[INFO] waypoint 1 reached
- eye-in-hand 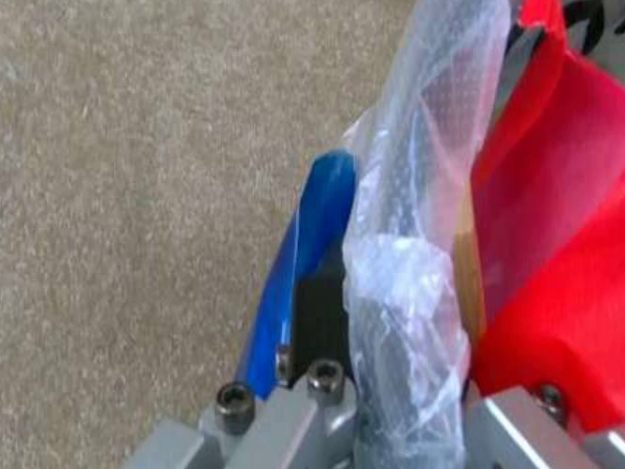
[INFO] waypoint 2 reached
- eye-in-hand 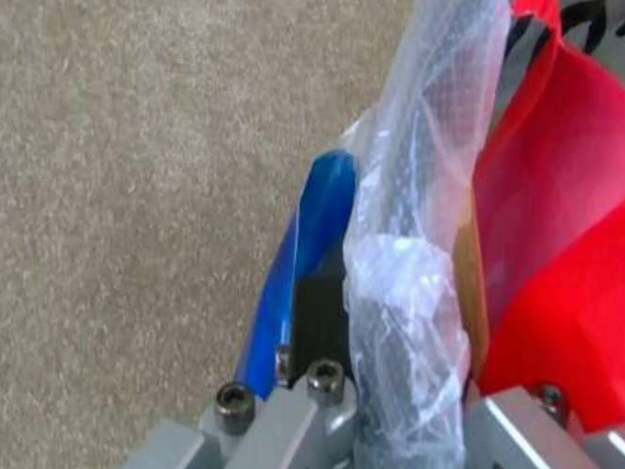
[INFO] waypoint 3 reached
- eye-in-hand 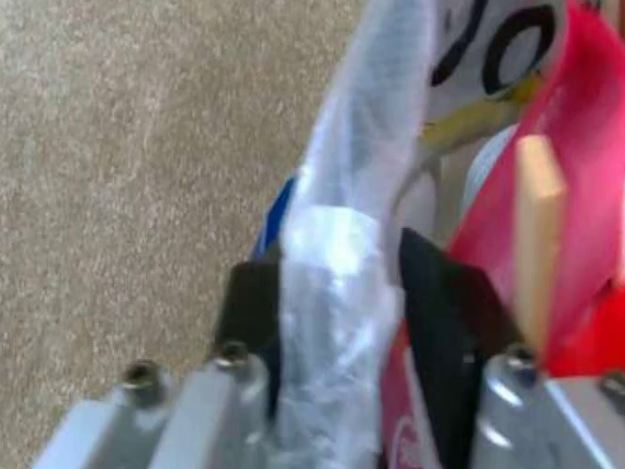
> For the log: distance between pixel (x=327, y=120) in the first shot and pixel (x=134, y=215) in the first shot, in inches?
7.5 inches
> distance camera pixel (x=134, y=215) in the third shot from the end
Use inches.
14.8 inches
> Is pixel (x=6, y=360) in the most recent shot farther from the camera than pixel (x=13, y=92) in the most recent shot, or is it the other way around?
pixel (x=13, y=92) in the most recent shot
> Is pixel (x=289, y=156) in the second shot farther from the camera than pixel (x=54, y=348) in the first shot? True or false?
true
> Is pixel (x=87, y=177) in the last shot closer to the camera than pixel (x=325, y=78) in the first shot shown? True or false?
true
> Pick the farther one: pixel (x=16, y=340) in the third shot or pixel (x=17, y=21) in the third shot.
pixel (x=17, y=21) in the third shot
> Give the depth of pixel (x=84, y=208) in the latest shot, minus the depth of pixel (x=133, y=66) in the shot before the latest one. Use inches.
-2.9 inches
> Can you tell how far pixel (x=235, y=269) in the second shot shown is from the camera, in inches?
14.7 inches
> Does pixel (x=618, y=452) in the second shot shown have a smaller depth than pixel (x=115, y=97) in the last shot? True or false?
true
